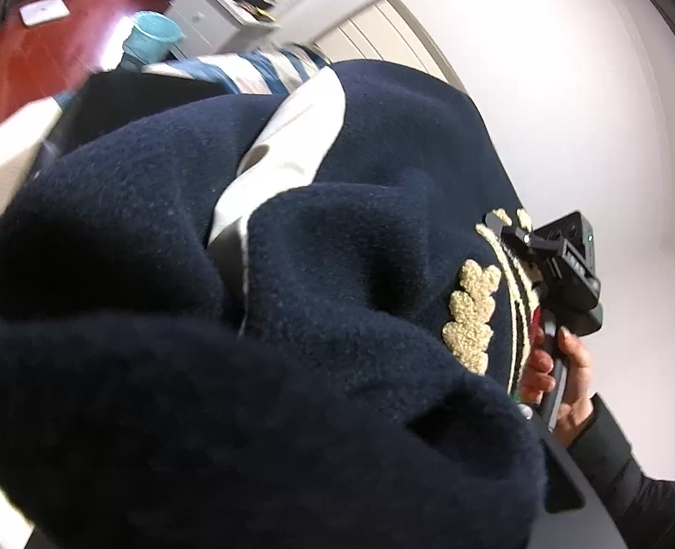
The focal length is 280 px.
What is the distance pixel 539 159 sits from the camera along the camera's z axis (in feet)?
4.007

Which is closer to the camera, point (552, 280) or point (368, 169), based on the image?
point (368, 169)

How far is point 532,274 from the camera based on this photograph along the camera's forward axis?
201 mm

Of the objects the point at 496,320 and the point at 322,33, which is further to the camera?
the point at 322,33

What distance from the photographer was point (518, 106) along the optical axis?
3.546 feet

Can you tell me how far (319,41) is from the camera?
3.508 feet

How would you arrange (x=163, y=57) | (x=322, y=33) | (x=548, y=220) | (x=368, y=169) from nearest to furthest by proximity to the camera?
1. (x=368, y=169)
2. (x=163, y=57)
3. (x=322, y=33)
4. (x=548, y=220)

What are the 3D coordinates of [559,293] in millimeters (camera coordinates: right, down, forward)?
(203, 17, 200)

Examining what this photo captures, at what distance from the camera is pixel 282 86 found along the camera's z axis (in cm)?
76.5

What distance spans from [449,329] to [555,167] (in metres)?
1.745

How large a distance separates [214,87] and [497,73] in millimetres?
1443

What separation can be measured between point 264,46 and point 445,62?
0.941m

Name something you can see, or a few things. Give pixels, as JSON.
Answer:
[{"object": "teal bin", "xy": [151, 39]}]

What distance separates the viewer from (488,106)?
1.139 m

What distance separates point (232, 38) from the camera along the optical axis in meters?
0.855

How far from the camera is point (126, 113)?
0.181 m

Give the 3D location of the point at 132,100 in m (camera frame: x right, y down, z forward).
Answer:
(-0.203, -0.177, 0.189)

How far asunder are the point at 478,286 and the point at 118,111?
331 mm
